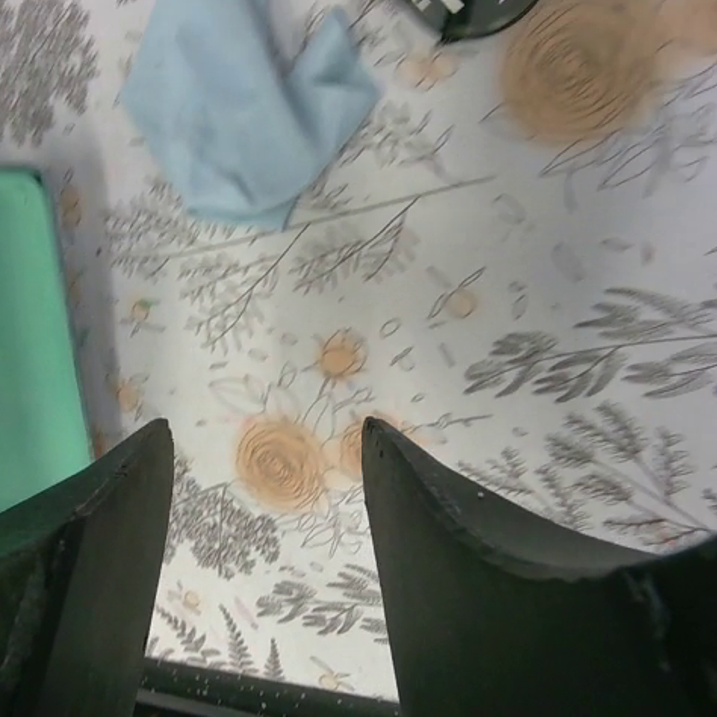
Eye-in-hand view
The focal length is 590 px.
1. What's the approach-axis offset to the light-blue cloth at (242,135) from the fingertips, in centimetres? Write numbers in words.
eleven centimetres
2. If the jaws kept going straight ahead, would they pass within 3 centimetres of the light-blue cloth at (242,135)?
yes
